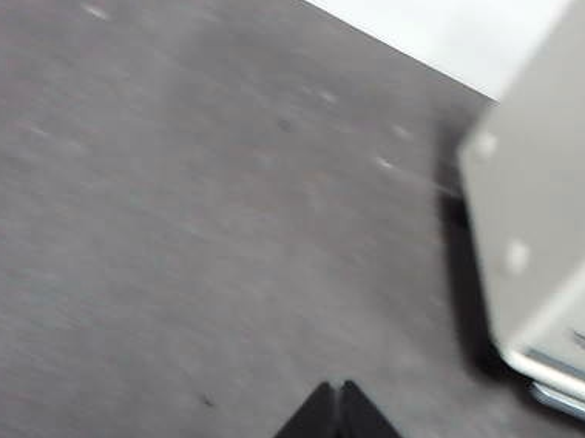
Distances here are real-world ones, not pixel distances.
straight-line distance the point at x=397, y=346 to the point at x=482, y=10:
469 millimetres.
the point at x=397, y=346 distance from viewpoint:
341 millimetres.
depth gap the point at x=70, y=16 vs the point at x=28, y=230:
160 millimetres.
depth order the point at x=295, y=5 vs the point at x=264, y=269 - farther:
The point at x=295, y=5.
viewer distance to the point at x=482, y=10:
696 millimetres.
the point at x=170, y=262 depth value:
316 millimetres.
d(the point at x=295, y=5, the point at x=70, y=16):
281 millimetres.
